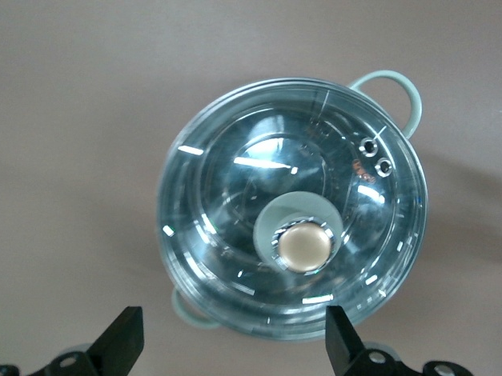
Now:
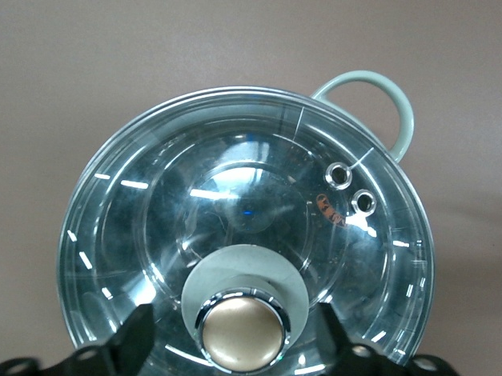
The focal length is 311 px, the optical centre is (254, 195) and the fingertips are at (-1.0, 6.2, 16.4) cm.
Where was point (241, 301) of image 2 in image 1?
[304, 226]
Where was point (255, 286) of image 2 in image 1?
[312, 216]
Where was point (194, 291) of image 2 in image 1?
[266, 223]
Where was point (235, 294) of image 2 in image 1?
[300, 221]
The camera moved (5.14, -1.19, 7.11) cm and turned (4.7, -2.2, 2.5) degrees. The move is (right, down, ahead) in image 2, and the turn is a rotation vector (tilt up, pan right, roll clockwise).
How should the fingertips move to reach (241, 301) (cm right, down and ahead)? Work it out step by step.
Match in image 1: (304, 226)
Lens distortion: small
Without the rotation = (304, 226) rotated by (-4.7, 2.2, -2.5) degrees = (319, 250)
Shift in x = 319 - 241 = 78 px
Pixels from centre = 319 - 254 = 65 px
Depth = (focal length * move right - pixels from centre * move ahead) / shift = (311 * 5.14 - 65 * 7.11) / 78 = (1598.54 - 462.15) / 78 = 1136.39 / 78 = 14.6 cm
Right of the camera = (x - centre x) * depth / focal length = (241 - 254) * 14.6 / 311 = -0.6 cm
Down from the camera = (y - centre y) * depth / focal length = (301 - 195) * 14.6 / 311 = 5.0 cm
From the fingertips = (right, down, depth) - fingertips = (-0.6, 5.0, 14.6) - (-1.0, 6.2, 16.4) = (0.4, -1.2, -1.8) cm
Between the fingers? maybe
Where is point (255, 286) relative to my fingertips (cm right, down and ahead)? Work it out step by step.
Match in image 1: (312, 216)
Lens distortion: small
Without the rotation = (312, 216) rotated by (-4.7, 2.2, -2.5) degrees = (326, 239)
Shift in x = 326 - 255 = 71 px
Pixels from centre = 326 - 254 = 72 px
Depth = (focal length * move right - pixels from centre * move ahead) / shift = (311 * 5.14 - 72 * 7.11) / 71 = (1598.54 - 511.92) / 71 = 1086.62 / 71 = 15.3 cm
Right of the camera = (x - centre x) * depth / focal length = (255 - 254) * 15.3 / 311 = 0.0 cm
Down from the camera = (y - centre y) * depth / focal length = (286 - 195) * 15.3 / 311 = 4.5 cm
From the fingertips = (right, down, depth) - fingertips = (0.0, 4.5, 15.3) - (-1.0, 6.2, 16.4) = (1.0, -1.7, -1.1) cm
Between the fingers? maybe
